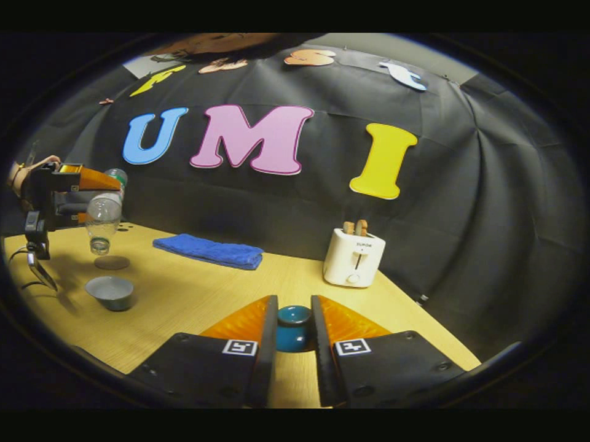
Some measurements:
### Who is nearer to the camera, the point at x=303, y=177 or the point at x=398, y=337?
point at x=398, y=337

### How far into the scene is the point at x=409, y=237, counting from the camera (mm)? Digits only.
566

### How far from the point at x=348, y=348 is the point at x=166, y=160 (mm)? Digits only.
830

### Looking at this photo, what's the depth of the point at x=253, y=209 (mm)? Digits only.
636

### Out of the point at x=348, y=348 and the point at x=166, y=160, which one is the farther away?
point at x=166, y=160

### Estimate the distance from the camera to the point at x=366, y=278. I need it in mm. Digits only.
434

